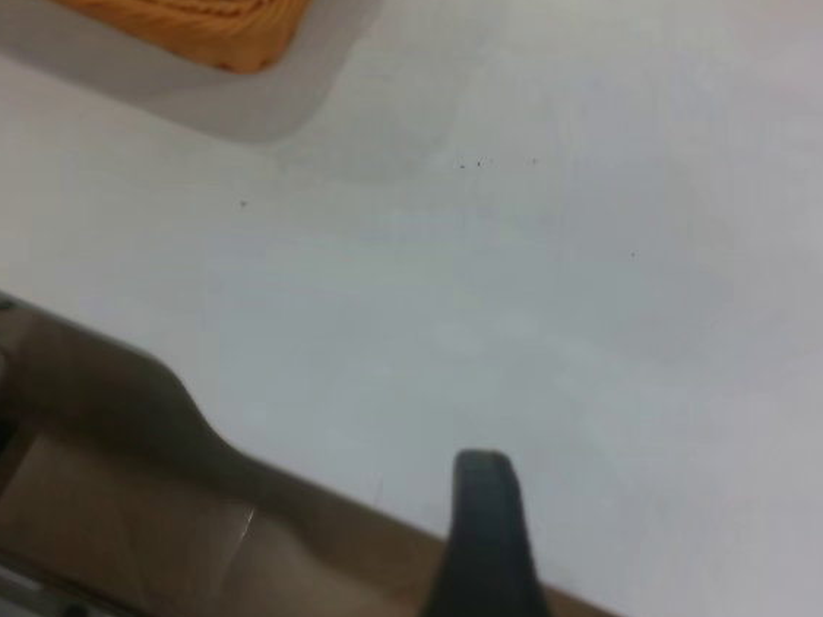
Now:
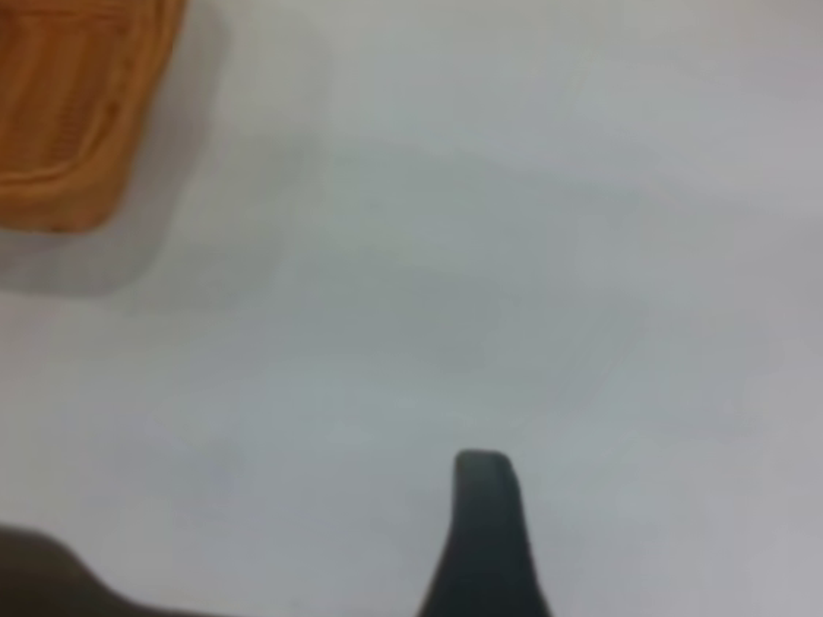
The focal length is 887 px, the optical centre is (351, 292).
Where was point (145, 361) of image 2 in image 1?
[281, 219]
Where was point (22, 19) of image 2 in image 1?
out of view
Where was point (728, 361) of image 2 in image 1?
out of view
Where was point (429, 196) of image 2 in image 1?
[608, 110]
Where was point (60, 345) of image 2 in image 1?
[203, 184]
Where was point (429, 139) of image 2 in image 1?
[623, 47]
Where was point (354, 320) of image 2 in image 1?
[499, 225]
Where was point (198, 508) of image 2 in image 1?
[305, 374]
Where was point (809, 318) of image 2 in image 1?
out of view
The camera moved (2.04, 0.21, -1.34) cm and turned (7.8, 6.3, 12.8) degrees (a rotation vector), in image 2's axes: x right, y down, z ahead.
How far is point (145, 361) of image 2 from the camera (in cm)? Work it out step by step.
In image 1: (281, 219)
Lens distortion: small
Corrected for the turn = (281, 219) rotated by (-7.8, -6.3, -12.8) degrees = (181, 367)
Disparity in x = 181 − 145 = 36 px
Pixels from centre = 181 − 351 = -170 px
Depth = (focal length × move right − pixels from centre × move ahead) ÷ disparity = (887 × 2.04 − (-170) × (-1.34)) ÷ 36 = (1809.48 − 227.8) ÷ 36 = 1581.68 ÷ 36 = 43.9 cm
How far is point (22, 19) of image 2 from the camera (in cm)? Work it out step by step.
In image 1: out of view, so can't triangulate
Estimated depth ≈ 50.9 cm
